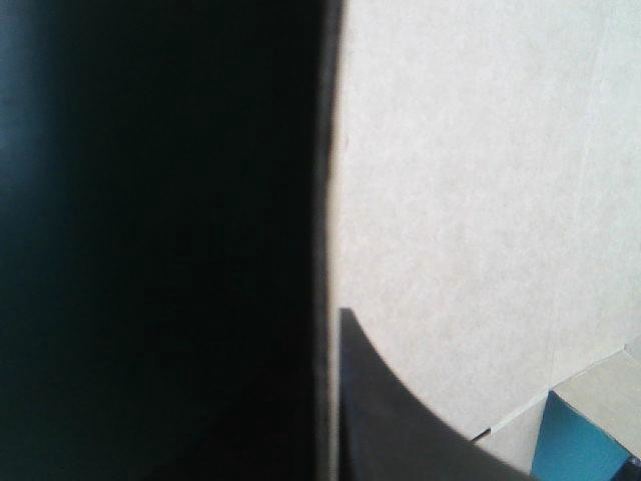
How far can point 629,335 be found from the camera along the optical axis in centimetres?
40.5

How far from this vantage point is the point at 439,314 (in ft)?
0.716

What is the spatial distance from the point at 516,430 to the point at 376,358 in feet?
0.847

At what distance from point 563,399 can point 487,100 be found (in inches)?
8.79

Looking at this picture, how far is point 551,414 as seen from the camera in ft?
1.071

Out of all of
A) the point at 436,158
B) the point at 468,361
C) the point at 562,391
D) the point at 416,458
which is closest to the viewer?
the point at 416,458

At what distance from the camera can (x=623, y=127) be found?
30.0 cm

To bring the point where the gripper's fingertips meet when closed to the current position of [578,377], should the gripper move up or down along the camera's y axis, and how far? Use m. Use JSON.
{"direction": "down", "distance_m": 0.081}

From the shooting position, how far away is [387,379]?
0.084m

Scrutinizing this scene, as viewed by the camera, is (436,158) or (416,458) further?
(436,158)

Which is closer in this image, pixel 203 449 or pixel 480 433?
pixel 203 449

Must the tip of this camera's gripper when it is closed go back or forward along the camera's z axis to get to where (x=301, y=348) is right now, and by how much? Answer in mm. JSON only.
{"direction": "back", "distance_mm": 23}

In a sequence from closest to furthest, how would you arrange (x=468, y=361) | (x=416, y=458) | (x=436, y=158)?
1. (x=416, y=458)
2. (x=436, y=158)
3. (x=468, y=361)

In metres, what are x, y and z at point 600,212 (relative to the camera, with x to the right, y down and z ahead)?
(0.175, -0.002, 0.308)

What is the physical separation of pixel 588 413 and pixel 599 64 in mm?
216

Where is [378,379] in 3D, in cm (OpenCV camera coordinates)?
(1.0, 2.8, 8.4)

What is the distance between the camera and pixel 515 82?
21.5 cm

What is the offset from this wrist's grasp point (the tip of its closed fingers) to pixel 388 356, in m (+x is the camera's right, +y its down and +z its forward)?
(0.027, 0.026, 0.082)

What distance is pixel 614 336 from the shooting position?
0.381 metres

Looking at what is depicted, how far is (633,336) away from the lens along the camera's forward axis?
0.412 m

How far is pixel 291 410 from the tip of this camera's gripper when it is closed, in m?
0.045

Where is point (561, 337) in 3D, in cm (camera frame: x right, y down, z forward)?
(15.3, 7.6, 31.3)

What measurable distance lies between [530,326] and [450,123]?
0.148m

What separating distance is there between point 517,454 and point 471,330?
5.08 inches

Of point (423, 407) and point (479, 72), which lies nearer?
point (423, 407)

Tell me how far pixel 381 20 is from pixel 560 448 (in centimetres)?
31.3

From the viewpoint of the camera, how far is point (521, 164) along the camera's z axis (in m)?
0.234
